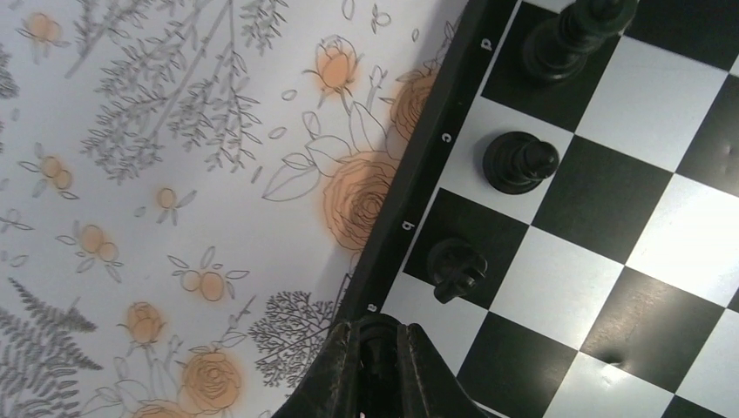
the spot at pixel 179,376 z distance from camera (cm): 16.6
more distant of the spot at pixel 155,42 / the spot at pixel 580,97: spot at pixel 155,42
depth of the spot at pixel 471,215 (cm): 12.4
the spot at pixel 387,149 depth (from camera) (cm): 14.4
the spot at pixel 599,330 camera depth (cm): 12.1
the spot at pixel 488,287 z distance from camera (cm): 12.6
